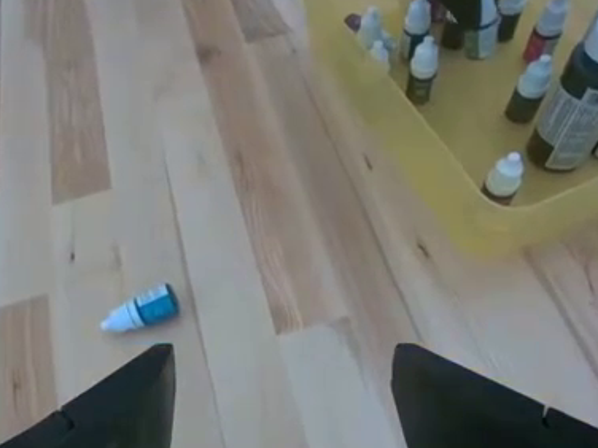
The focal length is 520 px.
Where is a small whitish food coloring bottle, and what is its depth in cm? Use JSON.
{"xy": [150, 308], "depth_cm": 31.6}
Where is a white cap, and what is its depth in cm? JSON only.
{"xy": [504, 178], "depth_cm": 29.0}
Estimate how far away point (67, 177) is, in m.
0.395
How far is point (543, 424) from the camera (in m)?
0.069
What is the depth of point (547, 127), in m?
0.309
